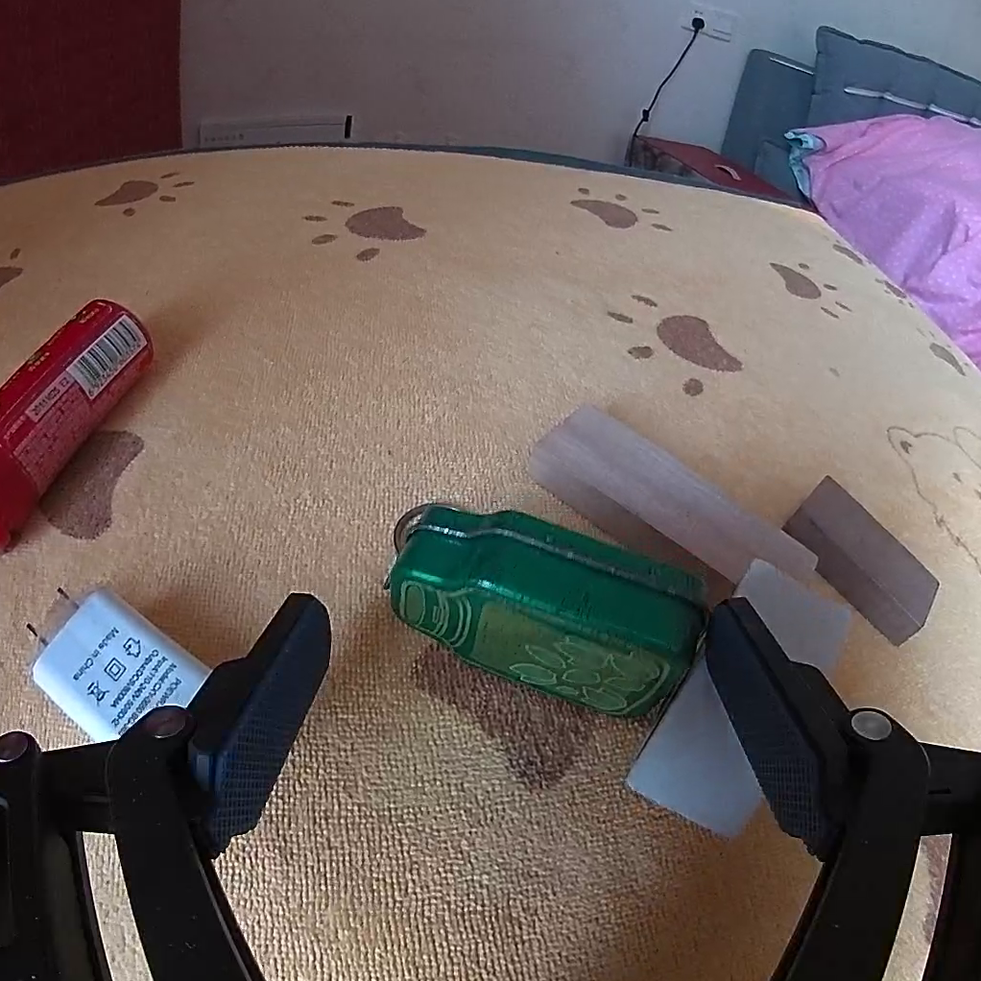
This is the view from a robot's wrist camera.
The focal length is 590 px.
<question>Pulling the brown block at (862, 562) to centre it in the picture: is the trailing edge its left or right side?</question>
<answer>right</answer>
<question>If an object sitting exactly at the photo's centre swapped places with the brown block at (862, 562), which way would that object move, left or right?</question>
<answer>right</answer>
